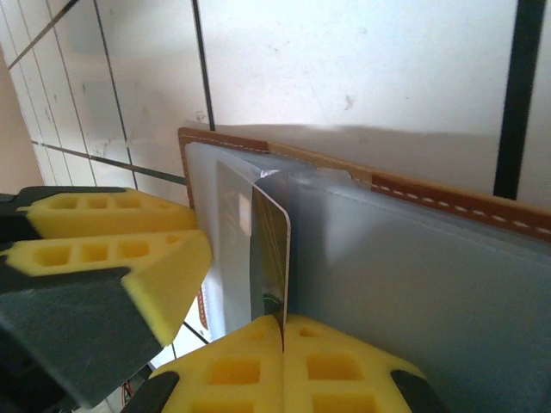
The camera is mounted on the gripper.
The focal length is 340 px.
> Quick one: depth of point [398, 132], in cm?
The camera is 7.6cm from point [398, 132].
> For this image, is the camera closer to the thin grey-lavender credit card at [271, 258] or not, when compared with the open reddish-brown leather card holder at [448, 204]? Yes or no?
No.
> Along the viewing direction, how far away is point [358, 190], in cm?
Roughly 8.1cm from the viewpoint.
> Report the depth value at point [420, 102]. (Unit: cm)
Depth: 7.1cm.
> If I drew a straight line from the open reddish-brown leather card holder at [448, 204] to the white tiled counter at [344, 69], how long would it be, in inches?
Around 1.6in.
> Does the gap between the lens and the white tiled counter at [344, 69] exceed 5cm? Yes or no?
Yes.
